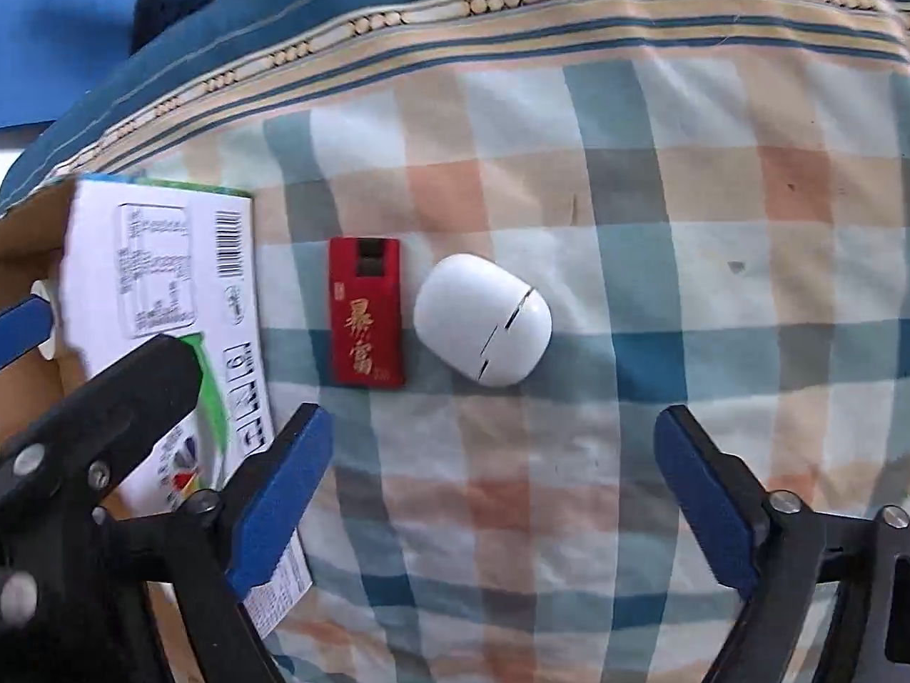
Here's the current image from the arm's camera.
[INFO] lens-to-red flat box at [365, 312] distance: 19.4 cm
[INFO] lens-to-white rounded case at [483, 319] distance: 17.4 cm
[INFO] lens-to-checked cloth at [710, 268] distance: 16.2 cm
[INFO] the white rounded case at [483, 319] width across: 5.8 cm
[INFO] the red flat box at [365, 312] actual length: 7.0 cm
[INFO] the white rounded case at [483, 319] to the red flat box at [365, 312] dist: 5.8 cm
